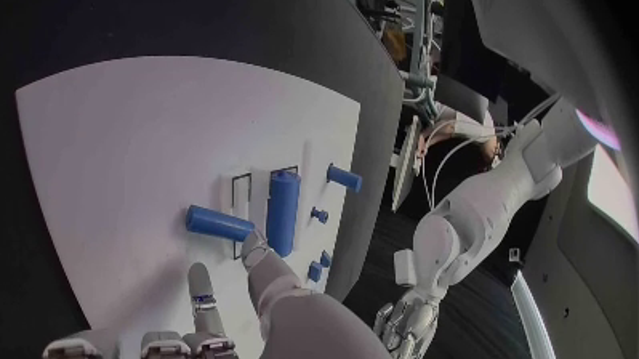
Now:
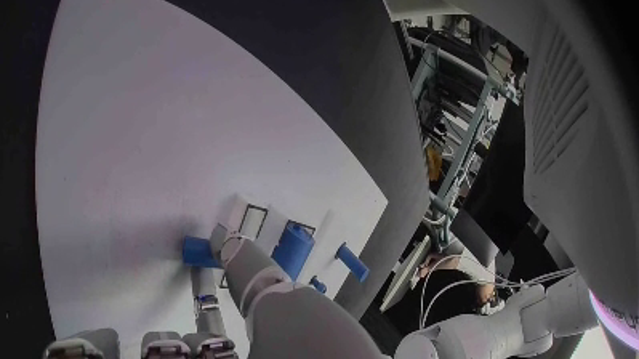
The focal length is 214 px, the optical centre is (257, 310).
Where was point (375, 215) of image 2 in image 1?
[352, 123]
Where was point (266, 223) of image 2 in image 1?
[253, 185]
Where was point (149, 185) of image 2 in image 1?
[148, 209]
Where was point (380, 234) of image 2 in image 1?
[364, 138]
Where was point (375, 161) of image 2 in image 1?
[333, 75]
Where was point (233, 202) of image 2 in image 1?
[219, 183]
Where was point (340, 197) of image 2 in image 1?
[312, 126]
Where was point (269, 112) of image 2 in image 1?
[222, 93]
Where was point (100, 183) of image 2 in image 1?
[110, 231]
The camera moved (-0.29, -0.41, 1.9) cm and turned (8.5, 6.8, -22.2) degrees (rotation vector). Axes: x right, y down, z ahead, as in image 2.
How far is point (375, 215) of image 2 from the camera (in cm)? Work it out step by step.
Same point in image 1: (352, 123)
Lens distortion: too large to triangulate
Estimated depth: about 29.1 cm
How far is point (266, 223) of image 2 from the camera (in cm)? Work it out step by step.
Same point in image 1: (253, 185)
Lens distortion: too large to triangulate
Estimated depth: about 15.7 cm
